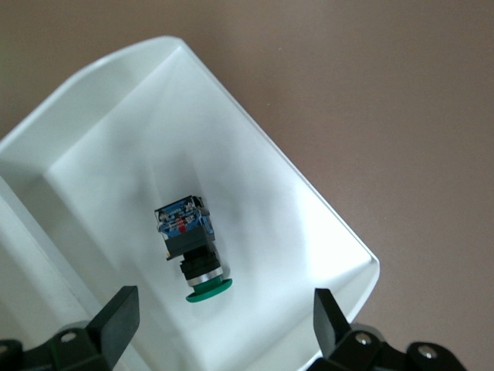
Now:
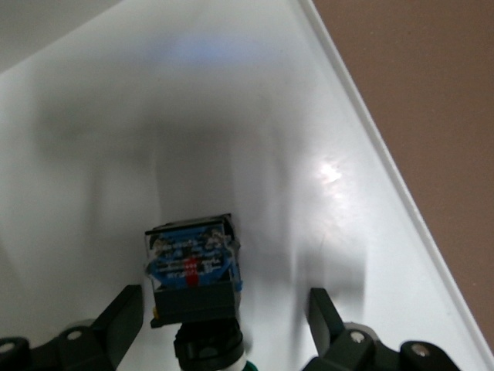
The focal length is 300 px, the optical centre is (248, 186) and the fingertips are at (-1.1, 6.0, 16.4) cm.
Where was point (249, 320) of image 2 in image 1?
[224, 254]
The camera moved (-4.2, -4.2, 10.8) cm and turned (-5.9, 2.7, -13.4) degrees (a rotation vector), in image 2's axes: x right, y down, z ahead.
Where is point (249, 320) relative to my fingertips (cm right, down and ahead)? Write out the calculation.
Same point in image 1: (224, 254)
Lens distortion: small
Corrected for the turn = (224, 254) rotated by (5.9, -2.7, 13.4) degrees = (199, 214)
Disparity in y = 214 − 320 = -106 px
Pixels from centre = 214 − 186 = 28 px
Depth = (focal length × move down − pixels from centre × move ahead) ÷ disparity = (300 × (-4.2) − 28 × 10.8) ÷ (-106) = (-1260 − 302.4) ÷ (-106) = -1562.4 ÷ (-106) = 14.7 cm
Right of the camera = (x − centre x) × depth ÷ focal length = (249 − 248) × 14.7 ÷ 300 = 0.0 cm
Down from the camera = (y − centre y) × depth ÷ focal length = (320 − 186) × 14.7 ÷ 300 = 6.6 cm
Offset = (right, down, depth) − fingertips = (0.0, 6.6, 14.7) − (-1.1, 6.0, 16.4) = (1.1, 0.6, -1.7) cm
Between the fingers? yes
